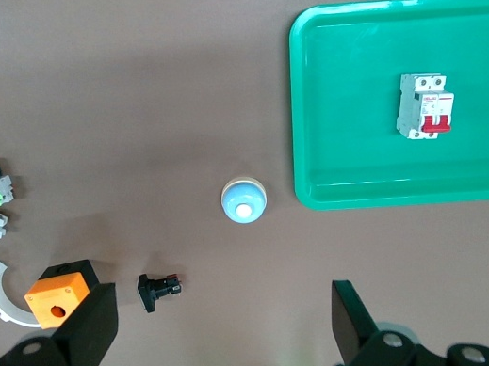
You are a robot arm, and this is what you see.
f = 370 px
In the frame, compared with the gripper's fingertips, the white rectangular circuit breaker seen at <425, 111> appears higher.
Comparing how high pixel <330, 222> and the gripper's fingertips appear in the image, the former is higher.
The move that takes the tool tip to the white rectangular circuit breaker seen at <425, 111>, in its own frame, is 21.7 cm to the right, 8.1 cm up and 26.2 cm forward.
